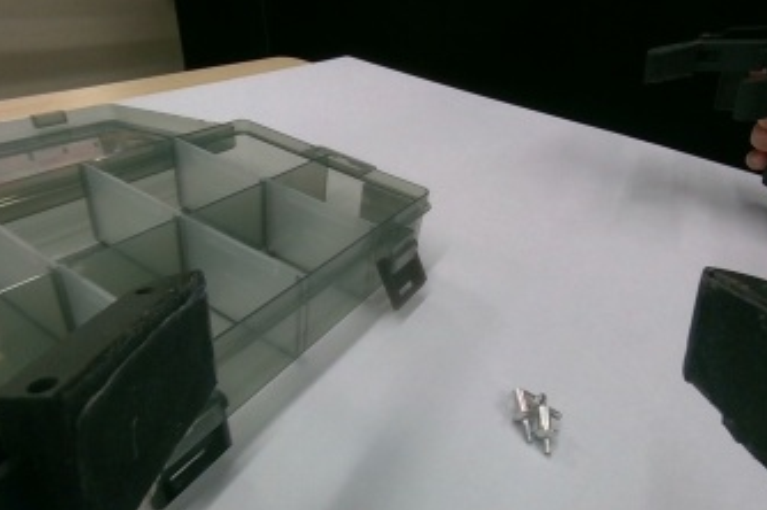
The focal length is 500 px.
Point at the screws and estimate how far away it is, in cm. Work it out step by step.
Location: (533, 416)
Opposite edges: (515, 421), (559, 421)
Size in pixels = 559 - 515 = 44 px
Physical size: about 1.7 cm
Distance = focal length * physical size / size in pixels = 500 * 1.7 / 44 = 19.3 cm
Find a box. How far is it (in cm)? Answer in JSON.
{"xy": [143, 256], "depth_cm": 18.8}
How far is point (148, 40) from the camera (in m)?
1.466
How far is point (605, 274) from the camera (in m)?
0.290
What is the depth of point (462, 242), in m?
0.295
